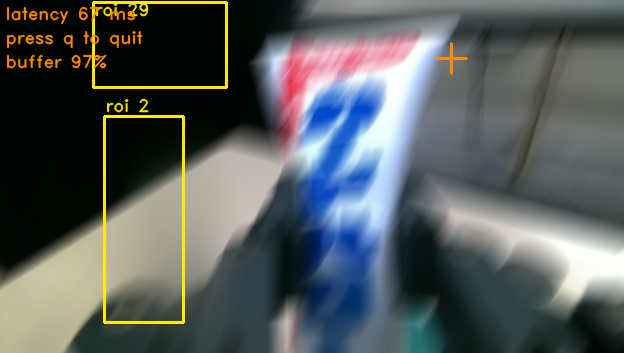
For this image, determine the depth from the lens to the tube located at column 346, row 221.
about 82 millimetres
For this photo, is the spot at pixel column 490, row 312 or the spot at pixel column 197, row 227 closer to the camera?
the spot at pixel column 490, row 312
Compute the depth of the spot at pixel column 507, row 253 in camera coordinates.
about 347 millimetres
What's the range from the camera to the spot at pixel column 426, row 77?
about 79 millimetres
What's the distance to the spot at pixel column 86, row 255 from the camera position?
about 439 millimetres
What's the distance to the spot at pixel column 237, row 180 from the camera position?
about 538 millimetres
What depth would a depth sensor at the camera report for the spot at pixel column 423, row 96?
about 79 millimetres
